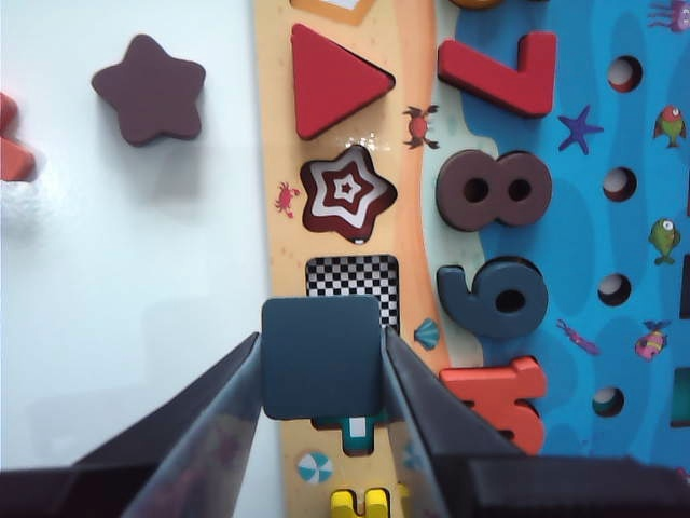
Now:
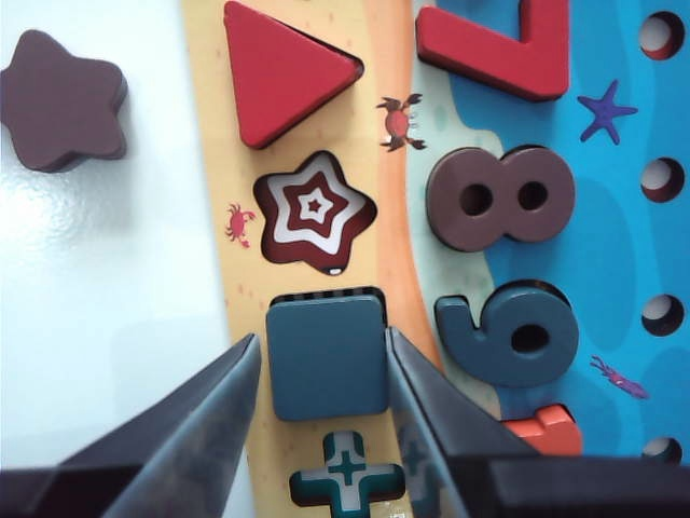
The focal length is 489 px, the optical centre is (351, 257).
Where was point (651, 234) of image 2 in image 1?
[608, 226]
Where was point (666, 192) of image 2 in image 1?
[623, 194]
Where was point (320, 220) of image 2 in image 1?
[350, 200]
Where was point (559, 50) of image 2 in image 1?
[546, 79]
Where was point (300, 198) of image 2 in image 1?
[335, 181]
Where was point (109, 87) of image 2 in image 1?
[195, 84]
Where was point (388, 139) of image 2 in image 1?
[410, 139]
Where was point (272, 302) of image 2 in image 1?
[307, 263]
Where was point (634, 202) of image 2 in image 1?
[597, 200]
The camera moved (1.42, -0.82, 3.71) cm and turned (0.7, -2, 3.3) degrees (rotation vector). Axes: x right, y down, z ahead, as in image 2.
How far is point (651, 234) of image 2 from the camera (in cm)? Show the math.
Match in image 1: (608, 226)
Lens distortion: small
Corrected for the turn = (608, 226) rotated by (-0.7, 2, -3.3) degrees = (628, 216)
Parallax in x = 628 − 651 = -23 px
Pixels from centre = 628 − 351 = 277 px
Depth = (focal length × move right − pixels from centre × move ahead) ÷ parallax = (489 × 1.42 − 277 × 3.71) ÷ (-23) = (694.38 − 1027.67) ÷ (-23) = -333.29 ÷ (-23) = 14.5 cm
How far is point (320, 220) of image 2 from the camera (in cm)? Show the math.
Match in image 1: (350, 200)
Lens distortion: small
Corrected for the turn = (350, 200) rotated by (-0.7, 2, -3.3) degrees = (364, 206)
Parallax in x = 364 − 320 = 44 px
Pixels from centre = 364 − 351 = 13 px
Depth = (focal length × move right − pixels from centre × move ahead) ÷ parallax = (489 × 1.42 − 13 × 3.71) ÷ 44 = (694.38 − 48.23) ÷ 44 = 646.15 ÷ 44 = 14.7 cm
